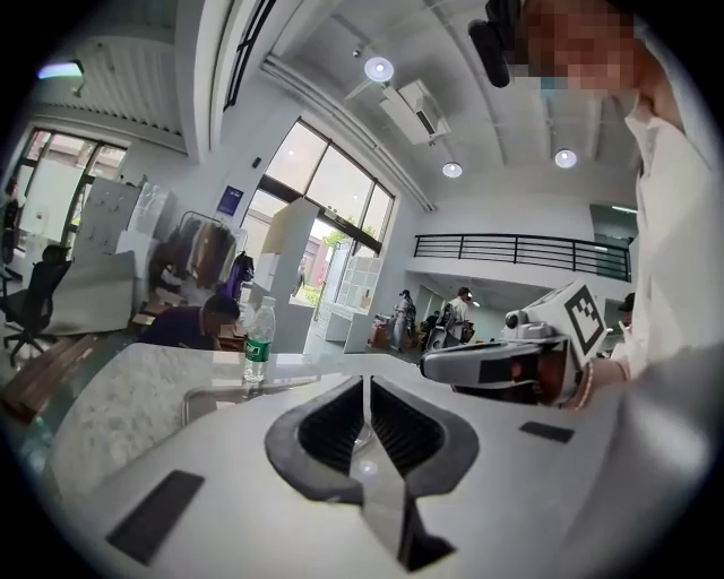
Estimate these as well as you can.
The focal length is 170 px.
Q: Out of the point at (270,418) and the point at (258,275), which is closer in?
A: The point at (270,418)
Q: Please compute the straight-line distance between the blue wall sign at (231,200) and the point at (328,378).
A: 3.17 m
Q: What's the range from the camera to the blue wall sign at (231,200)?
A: 2.18 m
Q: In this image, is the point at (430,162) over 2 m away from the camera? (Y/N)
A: Y
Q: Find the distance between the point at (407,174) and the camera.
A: 4.33 m
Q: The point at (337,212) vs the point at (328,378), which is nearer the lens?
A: The point at (328,378)
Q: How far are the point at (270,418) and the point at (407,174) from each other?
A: 5.63 m
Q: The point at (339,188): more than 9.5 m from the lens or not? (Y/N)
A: N
